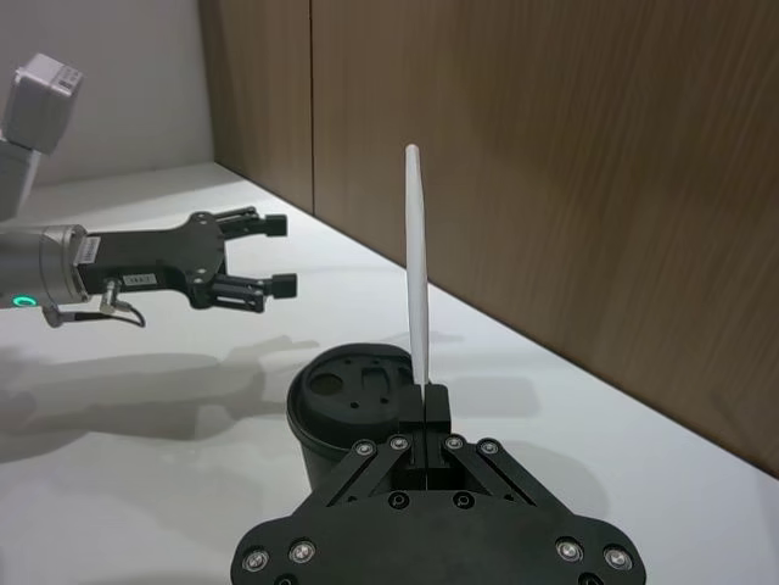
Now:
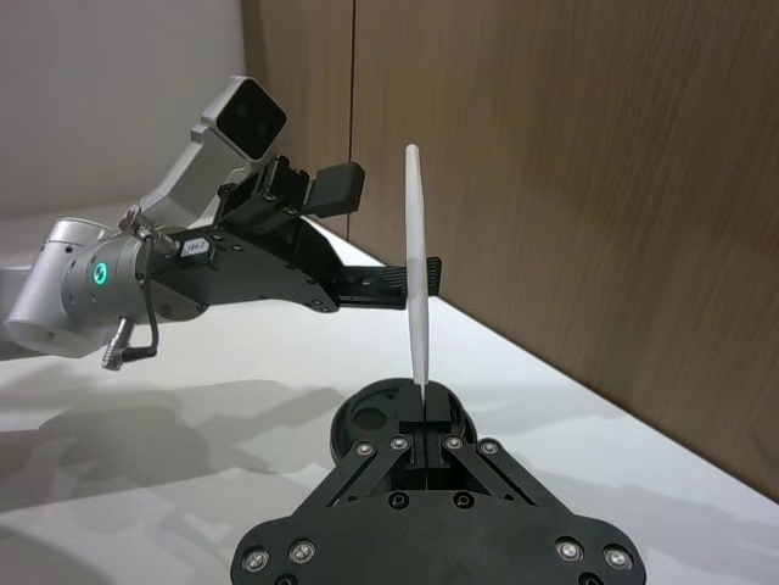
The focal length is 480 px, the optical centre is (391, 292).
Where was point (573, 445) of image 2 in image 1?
[538, 408]
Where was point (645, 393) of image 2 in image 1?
[607, 354]
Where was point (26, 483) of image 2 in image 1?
out of view
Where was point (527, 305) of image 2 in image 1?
[492, 272]
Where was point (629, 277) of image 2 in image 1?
[590, 239]
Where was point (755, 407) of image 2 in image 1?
[710, 362]
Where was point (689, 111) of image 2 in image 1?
[644, 67]
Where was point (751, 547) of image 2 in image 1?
[705, 495]
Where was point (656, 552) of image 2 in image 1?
[616, 505]
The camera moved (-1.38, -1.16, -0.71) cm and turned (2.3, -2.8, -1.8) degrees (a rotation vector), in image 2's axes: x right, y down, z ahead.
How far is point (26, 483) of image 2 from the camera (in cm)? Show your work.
Match in image 1: out of view, so can't triangulate
Depth by eye ≈ 35.5 cm
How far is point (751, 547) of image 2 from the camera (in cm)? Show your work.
Match in image 1: (705, 495)
Lens distortion: small
Without the rotation = (705, 495) rotated by (-2.3, 2.8, 1.8) degrees = (739, 536)
Parallax in x = 739 - 751 = -12 px
Pixels from centre = 739 - 391 = 348 px
Depth = (focal length · move right - pixels from centre · move ahead) / parallax = (480 · (-1.38) - 348 · (-0.71)) / (-12) = (-662.4 - (-247.08)) / (-12) = -415.32 / (-12) = 34.6 cm
